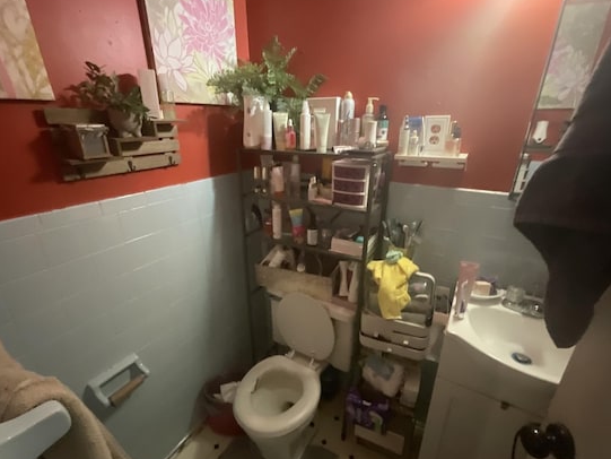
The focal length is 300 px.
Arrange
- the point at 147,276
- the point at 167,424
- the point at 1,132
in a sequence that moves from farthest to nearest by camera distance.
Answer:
the point at 167,424 → the point at 147,276 → the point at 1,132

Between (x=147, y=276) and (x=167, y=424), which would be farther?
(x=167, y=424)

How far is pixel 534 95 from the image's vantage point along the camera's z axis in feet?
3.55

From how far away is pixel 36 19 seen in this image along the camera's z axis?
82 centimetres

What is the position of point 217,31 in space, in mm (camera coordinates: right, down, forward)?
(-376, -847, 1316)

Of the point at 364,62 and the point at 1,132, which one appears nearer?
the point at 1,132

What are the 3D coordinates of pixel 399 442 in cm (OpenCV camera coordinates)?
(44, 101, 141)

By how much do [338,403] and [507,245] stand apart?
127cm

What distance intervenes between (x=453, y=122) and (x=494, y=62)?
23 cm

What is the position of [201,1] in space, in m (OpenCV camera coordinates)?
(-0.41, -0.91, 1.23)

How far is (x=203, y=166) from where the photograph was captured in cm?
139

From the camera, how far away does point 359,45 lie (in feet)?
4.28

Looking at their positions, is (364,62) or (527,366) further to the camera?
(364,62)

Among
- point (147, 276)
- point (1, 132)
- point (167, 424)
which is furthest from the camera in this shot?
point (167, 424)

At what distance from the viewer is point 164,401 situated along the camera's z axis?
4.55 feet

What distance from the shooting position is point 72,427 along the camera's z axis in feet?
1.37

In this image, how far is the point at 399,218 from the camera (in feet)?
4.67

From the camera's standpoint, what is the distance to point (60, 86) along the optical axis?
89 centimetres

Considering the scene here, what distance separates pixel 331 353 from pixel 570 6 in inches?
63.5

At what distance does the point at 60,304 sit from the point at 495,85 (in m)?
1.68

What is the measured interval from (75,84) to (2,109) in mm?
197

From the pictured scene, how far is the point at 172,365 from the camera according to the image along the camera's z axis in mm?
1393

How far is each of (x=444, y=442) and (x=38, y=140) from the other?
1.71 m
